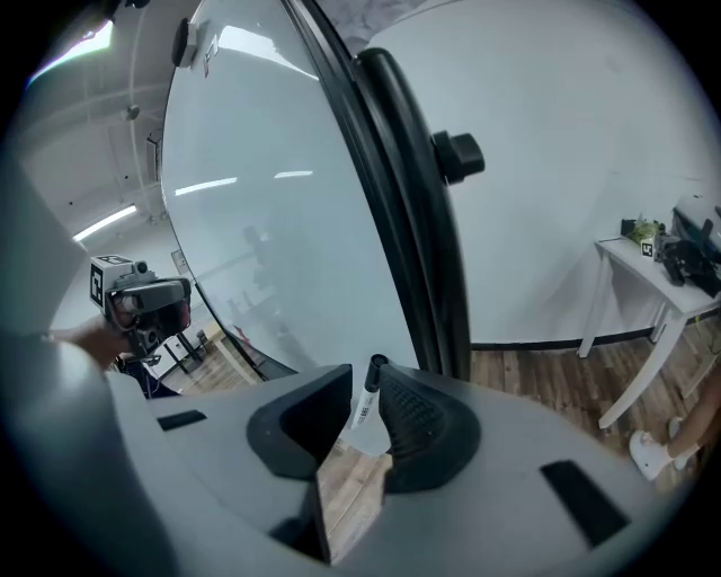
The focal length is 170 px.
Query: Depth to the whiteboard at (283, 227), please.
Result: roughly 13.2 cm
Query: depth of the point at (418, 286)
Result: roughly 9.1 cm
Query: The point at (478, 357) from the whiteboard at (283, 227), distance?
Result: roughly 141.5 cm
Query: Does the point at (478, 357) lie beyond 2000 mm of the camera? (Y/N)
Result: N
